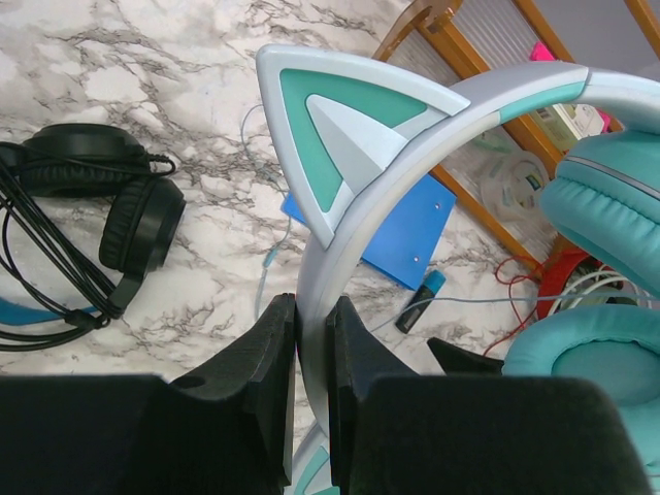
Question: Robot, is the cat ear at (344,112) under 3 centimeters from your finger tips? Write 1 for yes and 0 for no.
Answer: 0

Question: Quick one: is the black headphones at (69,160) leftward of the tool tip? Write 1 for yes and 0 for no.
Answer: 1

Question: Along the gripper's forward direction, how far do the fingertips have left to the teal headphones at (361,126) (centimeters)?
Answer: approximately 1.1 centimeters

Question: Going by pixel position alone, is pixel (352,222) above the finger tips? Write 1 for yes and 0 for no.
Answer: 1

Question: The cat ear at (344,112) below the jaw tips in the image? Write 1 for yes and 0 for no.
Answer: 0

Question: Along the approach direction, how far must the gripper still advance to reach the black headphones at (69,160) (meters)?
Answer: approximately 0.181 meters

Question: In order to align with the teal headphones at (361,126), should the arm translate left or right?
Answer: right

